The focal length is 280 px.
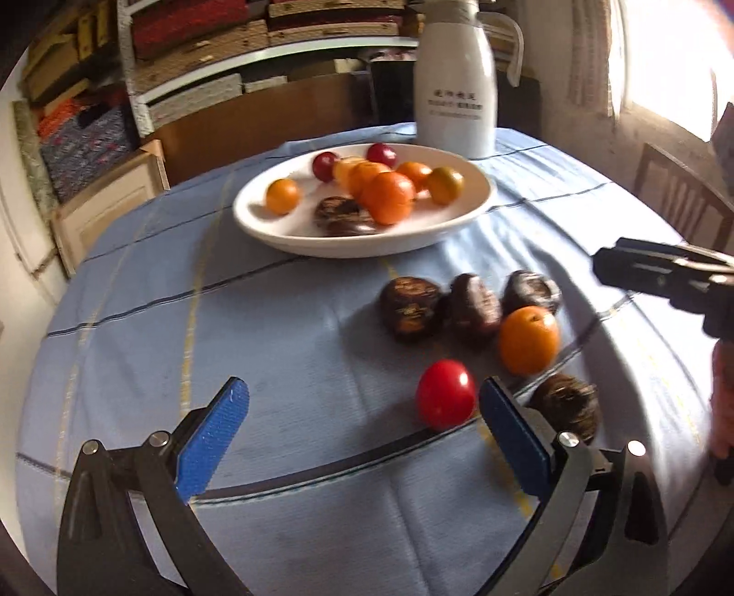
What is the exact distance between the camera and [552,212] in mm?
258

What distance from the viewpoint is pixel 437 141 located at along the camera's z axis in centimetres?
38.3

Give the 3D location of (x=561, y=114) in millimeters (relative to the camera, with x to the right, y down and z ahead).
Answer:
(1026, -969, 939)

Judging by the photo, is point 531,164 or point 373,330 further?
point 531,164

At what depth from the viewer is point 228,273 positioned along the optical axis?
8.79 inches

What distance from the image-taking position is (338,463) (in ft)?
0.38

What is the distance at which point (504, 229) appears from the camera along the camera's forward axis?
0.773 ft

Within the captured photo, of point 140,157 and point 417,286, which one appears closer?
point 417,286

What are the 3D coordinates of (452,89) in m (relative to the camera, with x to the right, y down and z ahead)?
(0.130, -0.309, 0.310)

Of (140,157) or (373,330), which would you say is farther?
(140,157)

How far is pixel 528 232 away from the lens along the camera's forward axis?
23.1 cm

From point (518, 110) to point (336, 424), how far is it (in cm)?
156.0

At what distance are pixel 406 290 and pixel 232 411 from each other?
0.11 m

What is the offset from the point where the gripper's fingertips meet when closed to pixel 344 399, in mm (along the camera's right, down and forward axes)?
(-9, 16, 9)

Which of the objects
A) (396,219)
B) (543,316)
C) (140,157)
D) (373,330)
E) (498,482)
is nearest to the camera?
(498,482)

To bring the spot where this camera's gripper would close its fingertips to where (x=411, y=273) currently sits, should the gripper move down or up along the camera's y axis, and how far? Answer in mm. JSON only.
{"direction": "up", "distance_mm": 56}

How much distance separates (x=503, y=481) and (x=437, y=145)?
1.447 ft

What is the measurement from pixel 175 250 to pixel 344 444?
282mm

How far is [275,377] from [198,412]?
0.243 feet

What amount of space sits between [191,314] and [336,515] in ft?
0.58

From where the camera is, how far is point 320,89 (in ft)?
2.80

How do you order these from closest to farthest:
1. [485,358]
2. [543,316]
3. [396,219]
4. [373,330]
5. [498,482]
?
[498,482] < [543,316] < [485,358] < [373,330] < [396,219]

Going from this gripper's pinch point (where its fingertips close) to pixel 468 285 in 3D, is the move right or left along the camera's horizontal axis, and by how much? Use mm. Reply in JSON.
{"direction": "right", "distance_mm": 57}

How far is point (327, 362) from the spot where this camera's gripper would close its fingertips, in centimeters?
3.2

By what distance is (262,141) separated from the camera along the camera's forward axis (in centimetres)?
90.7

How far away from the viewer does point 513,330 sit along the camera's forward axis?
5.00 inches

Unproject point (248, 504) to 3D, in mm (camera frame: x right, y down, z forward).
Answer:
(-54, 97, 100)
